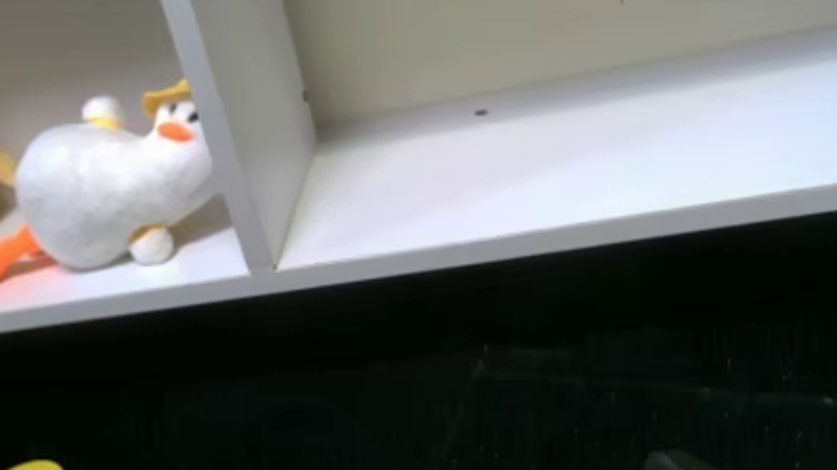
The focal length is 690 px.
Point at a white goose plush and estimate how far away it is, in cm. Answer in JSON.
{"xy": [112, 183], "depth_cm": 34.0}
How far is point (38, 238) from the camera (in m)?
0.361
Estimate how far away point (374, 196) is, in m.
0.370
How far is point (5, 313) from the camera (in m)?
0.354
